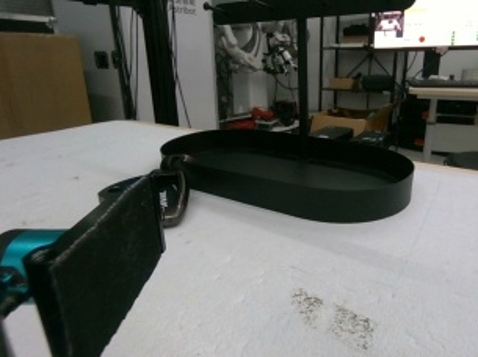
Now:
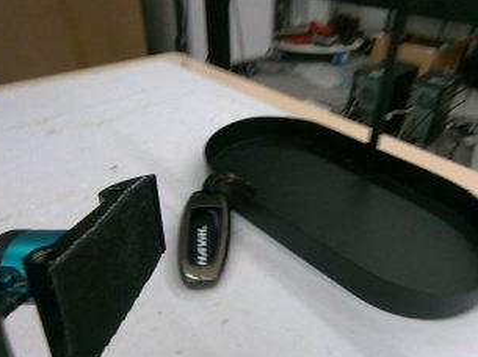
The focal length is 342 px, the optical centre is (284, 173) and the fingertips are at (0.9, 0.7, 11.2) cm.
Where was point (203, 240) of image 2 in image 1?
[164, 198]
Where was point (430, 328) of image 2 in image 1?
[362, 226]
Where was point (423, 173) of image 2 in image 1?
[349, 145]
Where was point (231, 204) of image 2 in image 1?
[187, 180]
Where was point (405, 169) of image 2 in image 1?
[333, 148]
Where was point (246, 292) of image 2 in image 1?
[205, 226]
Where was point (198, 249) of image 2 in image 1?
[160, 201]
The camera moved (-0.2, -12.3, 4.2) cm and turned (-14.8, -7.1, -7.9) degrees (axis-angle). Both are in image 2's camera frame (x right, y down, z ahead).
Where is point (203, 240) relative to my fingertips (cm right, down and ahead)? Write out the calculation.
In image 1: (164, 198)
Lens distortion: small
With the camera's turn undone = (164, 198) rotated by (14.8, 7.1, 7.9) degrees = (212, 96)
Parallax in y = 96 - 240 = -144 px
Pixels from centre = 96 - 173 = -77 px
Depth = (focal length * move down - pixels from centre * move ahead) / parallax = (342 * (-12.3) - (-77) * 4.2) / (-144) = (-4206.6 - (-323.4)) / (-144) = -3883.2 / (-144) = 27.0 cm
Right of the camera = (x - centre x) * depth / focal length = (203 - 284) * 27.0 / 342 = -6.4 cm
Down from the camera = (y - centre y) * depth / focal length = (240 - 173) * 27.0 / 342 = 5.3 cm
Offset = (right, down, depth) - fingertips = (-6.4, 5.3, 27.0) - (0.9, 0.7, 11.2) = (-7.3, 4.6, 15.8) cm
If I closed now, would that point be between the fingertips? no
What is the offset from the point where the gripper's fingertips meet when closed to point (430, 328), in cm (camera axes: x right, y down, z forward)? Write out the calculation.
In image 1: (362, 226)
Lens distortion: small
With the camera's turn undone = (362, 226) rotated by (14.8, 7.1, 7.9) degrees = (405, 151)
Parallax in y = 151 - 328 = -177 px
Pixels from centre = 151 - 173 = -22 px
Depth = (focal length * move down - pixels from centre * move ahead) / parallax = (342 * (-12.3) - (-22) * 4.2) / (-177) = (-4206.6 - (-92.4)) / (-177) = -4114.2 / (-177) = 23.2 cm
Right of the camera = (x - centre x) * depth / focal length = (430 - 284) * 23.2 / 342 = 9.9 cm
Down from the camera = (y - centre y) * depth / focal length = (328 - 173) * 23.2 / 342 = 10.5 cm
Offset = (right, down, depth) - fingertips = (9.9, 10.5, 23.2) - (0.9, 0.7, 11.2) = (9.0, 9.8, 12.0) cm
If I closed now, would that point be between the fingertips? no
